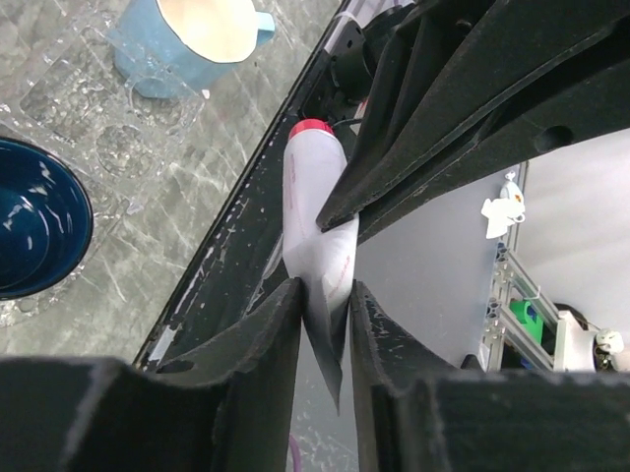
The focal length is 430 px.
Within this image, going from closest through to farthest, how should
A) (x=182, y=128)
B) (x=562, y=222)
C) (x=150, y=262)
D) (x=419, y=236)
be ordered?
1. (x=150, y=262)
2. (x=182, y=128)
3. (x=419, y=236)
4. (x=562, y=222)

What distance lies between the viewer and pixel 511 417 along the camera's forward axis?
30 mm

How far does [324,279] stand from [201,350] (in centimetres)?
4.8

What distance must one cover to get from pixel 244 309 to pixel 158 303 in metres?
0.083

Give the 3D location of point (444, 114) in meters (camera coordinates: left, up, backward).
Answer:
(-0.037, 0.034, -0.118)

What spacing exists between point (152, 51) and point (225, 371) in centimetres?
30.2

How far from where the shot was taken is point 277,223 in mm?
467

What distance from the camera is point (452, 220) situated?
71.1 cm

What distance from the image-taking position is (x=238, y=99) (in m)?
0.459

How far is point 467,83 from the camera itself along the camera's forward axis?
110 millimetres

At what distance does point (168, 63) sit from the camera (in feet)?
1.034

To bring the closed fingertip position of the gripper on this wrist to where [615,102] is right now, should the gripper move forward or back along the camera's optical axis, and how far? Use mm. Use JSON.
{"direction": "back", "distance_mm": 51}

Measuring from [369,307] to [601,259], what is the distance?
1617 millimetres

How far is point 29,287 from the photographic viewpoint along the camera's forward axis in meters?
0.243

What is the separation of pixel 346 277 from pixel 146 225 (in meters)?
0.293

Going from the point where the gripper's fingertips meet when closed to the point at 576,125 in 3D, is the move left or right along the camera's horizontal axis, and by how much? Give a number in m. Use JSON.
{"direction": "right", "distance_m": 0.065}

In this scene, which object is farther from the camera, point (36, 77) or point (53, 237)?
point (36, 77)

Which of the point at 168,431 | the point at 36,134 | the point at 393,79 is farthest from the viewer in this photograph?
the point at 36,134

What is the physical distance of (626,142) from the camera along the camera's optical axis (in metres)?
1.042

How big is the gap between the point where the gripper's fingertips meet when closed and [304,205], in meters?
0.035

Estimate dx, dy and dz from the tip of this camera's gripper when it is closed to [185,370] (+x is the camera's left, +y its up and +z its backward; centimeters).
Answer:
(2.6, -0.4, 7.6)

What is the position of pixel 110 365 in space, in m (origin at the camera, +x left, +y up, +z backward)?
(0.017, -0.011, -0.035)

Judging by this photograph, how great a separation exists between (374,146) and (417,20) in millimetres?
44

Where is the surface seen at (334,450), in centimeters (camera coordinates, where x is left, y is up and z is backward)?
(-2.2, -24.0, -47.0)

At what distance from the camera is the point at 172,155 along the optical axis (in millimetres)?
401

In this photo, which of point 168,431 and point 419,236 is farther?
point 419,236

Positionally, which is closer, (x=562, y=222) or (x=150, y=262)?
(x=150, y=262)
